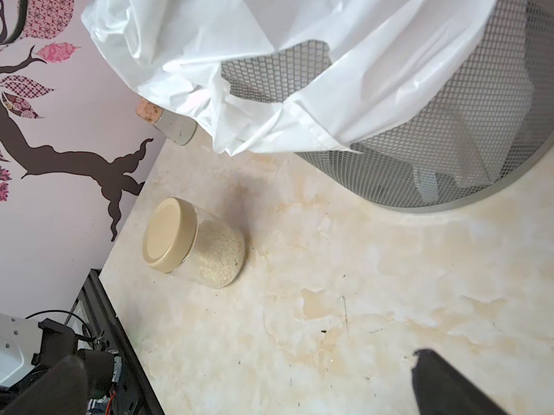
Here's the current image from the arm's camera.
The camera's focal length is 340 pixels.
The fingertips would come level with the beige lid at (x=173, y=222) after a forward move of 26.7 cm.
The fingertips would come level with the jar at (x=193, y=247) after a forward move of 25.2 cm.
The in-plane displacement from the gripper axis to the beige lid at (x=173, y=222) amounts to 9.2 cm left and 12.4 cm down.
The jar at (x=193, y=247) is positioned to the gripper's left.
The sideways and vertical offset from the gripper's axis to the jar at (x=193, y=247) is 6.7 cm left and 14.6 cm down.
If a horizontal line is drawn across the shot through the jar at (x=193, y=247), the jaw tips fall below it.
